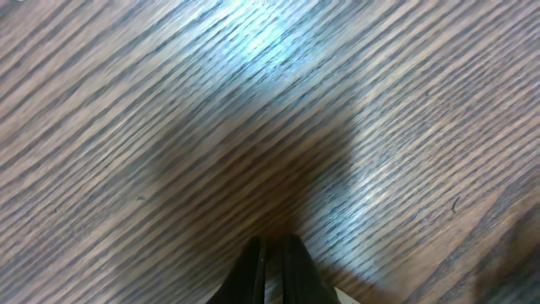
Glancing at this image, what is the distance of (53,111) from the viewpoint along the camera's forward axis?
0.09m

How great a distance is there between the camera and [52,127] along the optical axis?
90mm

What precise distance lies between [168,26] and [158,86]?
1.9 cm

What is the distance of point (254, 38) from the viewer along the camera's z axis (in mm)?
87

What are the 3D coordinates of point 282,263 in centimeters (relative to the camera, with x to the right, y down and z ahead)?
(0.4, 3.8, 9.4)

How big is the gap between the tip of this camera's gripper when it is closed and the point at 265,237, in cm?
0.4

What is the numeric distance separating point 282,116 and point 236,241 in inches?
1.82

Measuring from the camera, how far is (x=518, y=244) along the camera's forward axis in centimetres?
9.9

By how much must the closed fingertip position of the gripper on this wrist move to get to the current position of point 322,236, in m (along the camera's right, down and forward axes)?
(0.019, -0.004, 0.002)

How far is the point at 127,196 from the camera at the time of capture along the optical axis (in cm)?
9.3

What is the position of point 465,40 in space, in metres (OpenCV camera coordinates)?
(0.063, -0.037, 0.088)

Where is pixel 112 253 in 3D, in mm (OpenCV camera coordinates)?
(-56, 36, 96)

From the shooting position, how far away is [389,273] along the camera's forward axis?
0.10 metres

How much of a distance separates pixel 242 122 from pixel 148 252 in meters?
0.06

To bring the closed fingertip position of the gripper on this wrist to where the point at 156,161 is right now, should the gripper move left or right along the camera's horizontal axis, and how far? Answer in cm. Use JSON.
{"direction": "left", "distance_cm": 3.8}

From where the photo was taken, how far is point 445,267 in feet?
0.33

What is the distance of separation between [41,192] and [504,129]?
16.0cm

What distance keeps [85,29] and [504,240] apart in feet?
0.53

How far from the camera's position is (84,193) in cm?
9.3

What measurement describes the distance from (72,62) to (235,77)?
0.05 m

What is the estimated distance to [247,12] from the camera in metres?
0.09
